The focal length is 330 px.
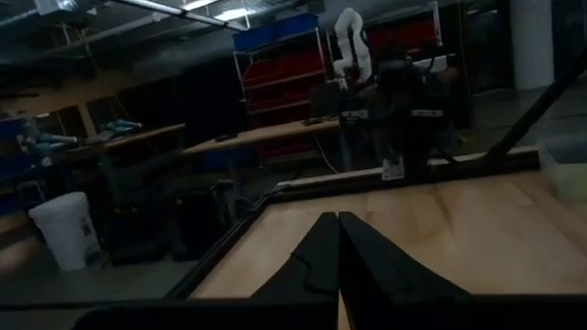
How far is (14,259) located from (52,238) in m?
1.22

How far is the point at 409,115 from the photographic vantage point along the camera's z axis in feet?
1.77

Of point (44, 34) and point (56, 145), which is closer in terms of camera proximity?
point (56, 145)

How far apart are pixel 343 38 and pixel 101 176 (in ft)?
8.84

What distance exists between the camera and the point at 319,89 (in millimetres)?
3210

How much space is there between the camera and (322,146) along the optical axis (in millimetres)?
3268

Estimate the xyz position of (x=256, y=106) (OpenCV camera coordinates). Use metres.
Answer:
(-0.455, -0.725, 4.132)

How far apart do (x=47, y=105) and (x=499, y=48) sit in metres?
6.26

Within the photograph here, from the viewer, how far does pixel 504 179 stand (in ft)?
2.08

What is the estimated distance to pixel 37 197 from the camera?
336.2 cm

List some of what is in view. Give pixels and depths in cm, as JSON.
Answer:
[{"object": "single point", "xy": [338, 238], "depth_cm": 8.3}]

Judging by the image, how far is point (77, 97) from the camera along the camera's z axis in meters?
4.92

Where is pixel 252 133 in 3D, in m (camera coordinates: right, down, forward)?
(-0.398, -0.309, 3.335)

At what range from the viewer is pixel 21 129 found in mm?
3821

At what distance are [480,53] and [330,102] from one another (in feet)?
8.92

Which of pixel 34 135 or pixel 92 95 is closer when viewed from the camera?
pixel 34 135

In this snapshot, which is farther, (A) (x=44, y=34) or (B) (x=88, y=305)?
(A) (x=44, y=34)

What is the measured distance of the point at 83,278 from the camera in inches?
108.66
